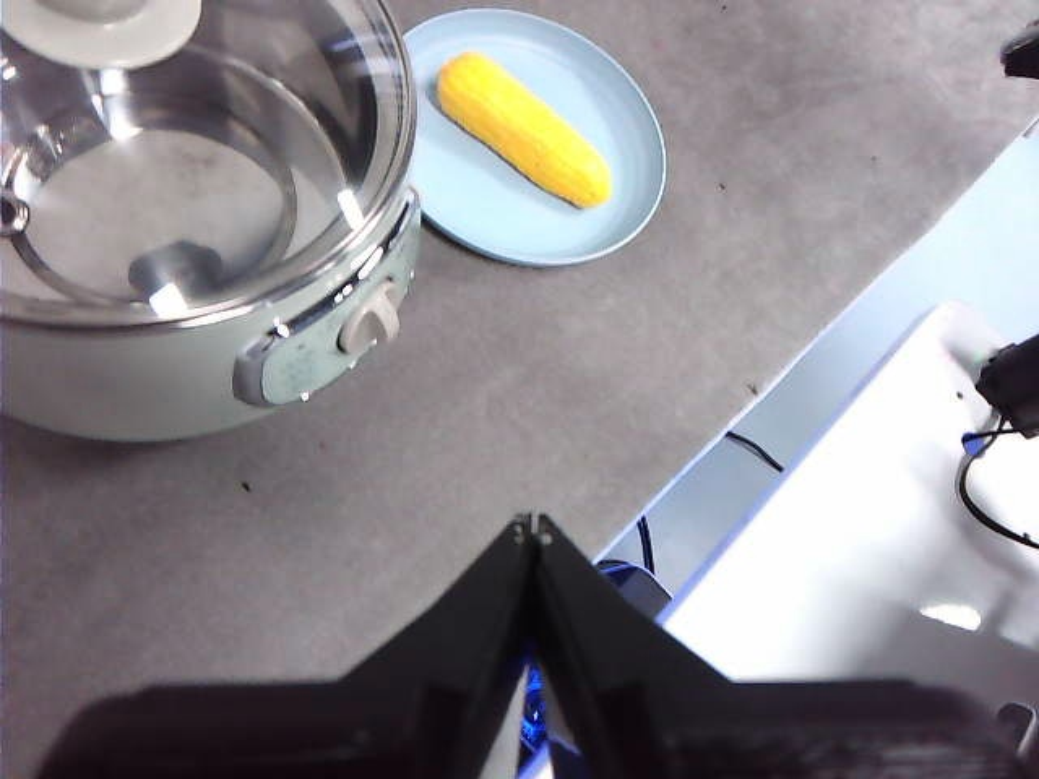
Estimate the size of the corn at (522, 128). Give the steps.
True span ≈ 13.5 cm
Opposite edges: (443, 66), (608, 197)
Apparent span = √((608 - 443)² + (197 - 66)²) = 211 px
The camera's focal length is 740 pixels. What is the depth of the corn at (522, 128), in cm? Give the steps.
Depth = focal length · true span / apparent span = 740 · 13.5 / 211 = 47.3 cm
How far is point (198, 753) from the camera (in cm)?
5.2
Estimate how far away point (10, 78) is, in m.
0.338
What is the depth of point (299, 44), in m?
0.366
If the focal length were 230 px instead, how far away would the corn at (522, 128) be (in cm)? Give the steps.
Depth = focal length · true span / apparent span = 230 · 13.5 / 211 = 14.7 cm
